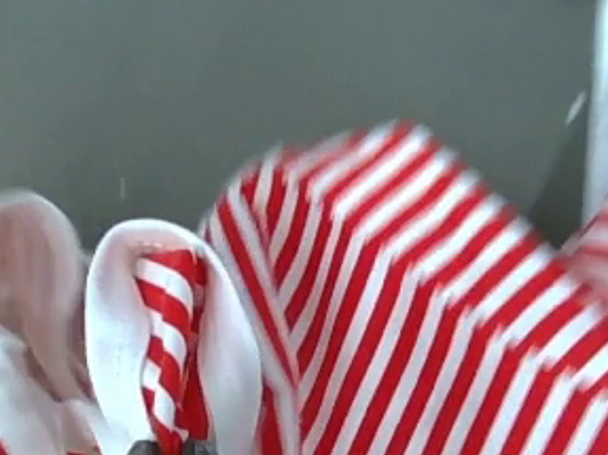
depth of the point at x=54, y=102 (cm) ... 31.5
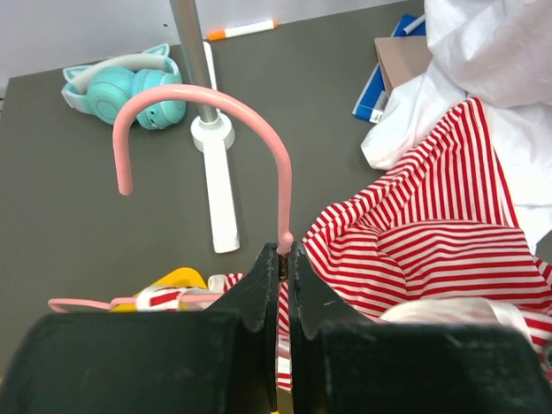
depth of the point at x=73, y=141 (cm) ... 52.2
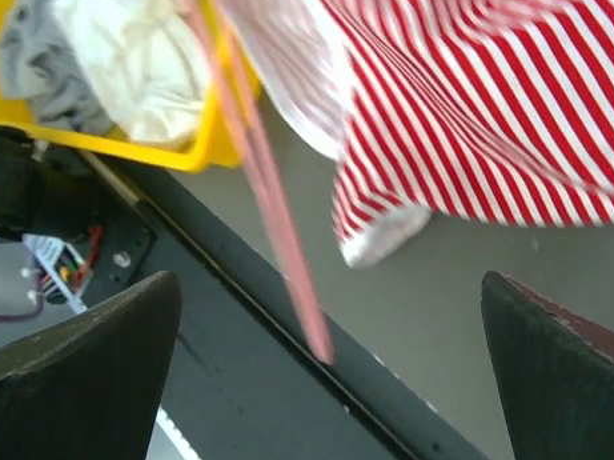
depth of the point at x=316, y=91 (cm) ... 34.6
